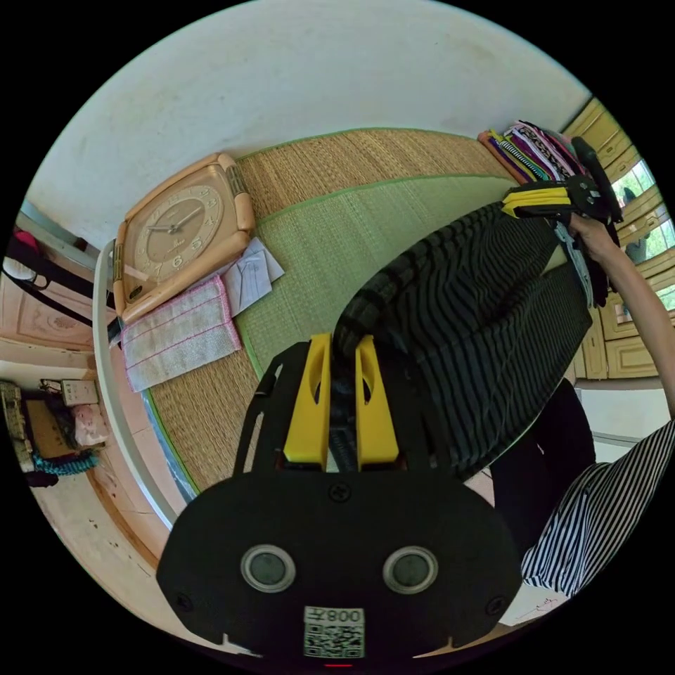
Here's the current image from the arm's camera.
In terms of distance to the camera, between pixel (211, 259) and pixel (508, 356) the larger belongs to pixel (508, 356).
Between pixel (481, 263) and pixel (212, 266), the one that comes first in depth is pixel (212, 266).
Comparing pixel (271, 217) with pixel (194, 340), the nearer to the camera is pixel (194, 340).
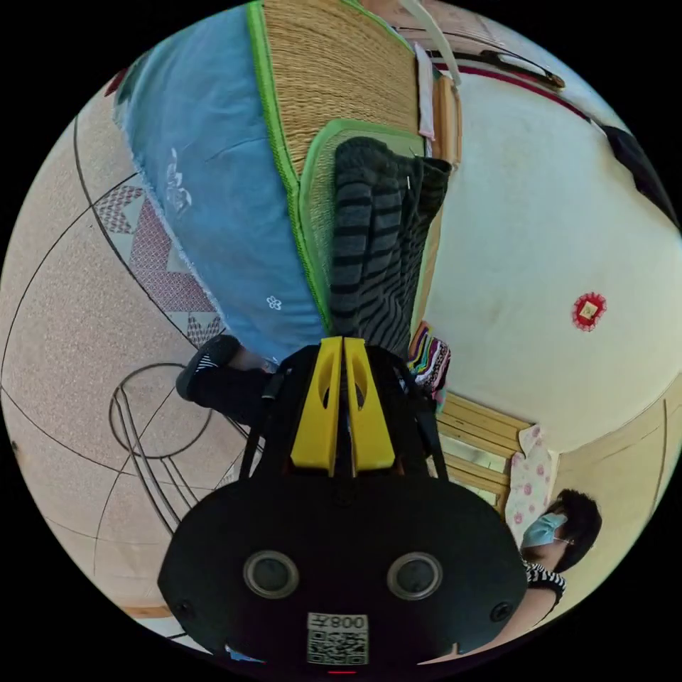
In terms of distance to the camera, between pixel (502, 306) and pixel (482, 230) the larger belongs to pixel (502, 306).
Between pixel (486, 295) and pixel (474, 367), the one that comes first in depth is pixel (486, 295).
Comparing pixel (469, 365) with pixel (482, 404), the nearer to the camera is pixel (469, 365).
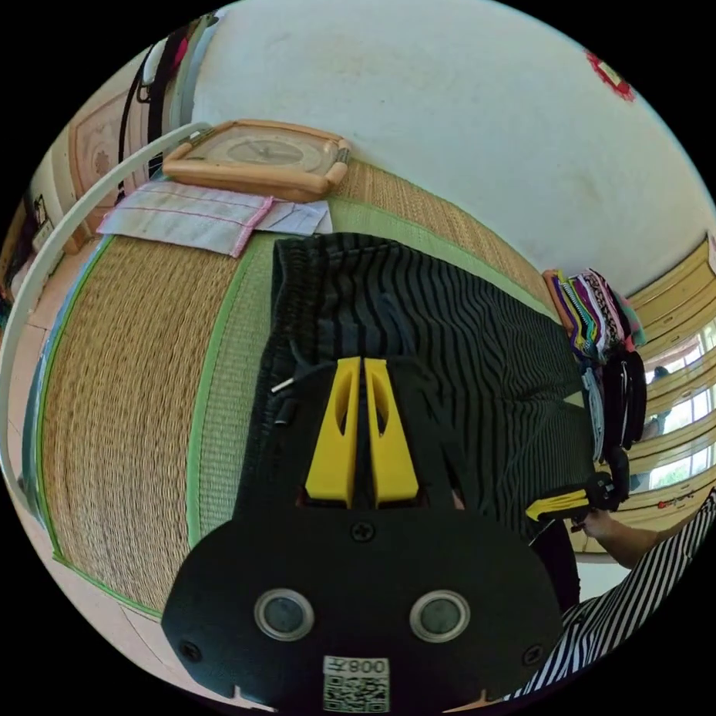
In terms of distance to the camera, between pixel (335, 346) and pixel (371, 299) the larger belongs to pixel (371, 299).
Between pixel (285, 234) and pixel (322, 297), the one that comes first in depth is pixel (322, 297).
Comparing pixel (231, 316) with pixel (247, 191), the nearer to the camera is pixel (231, 316).
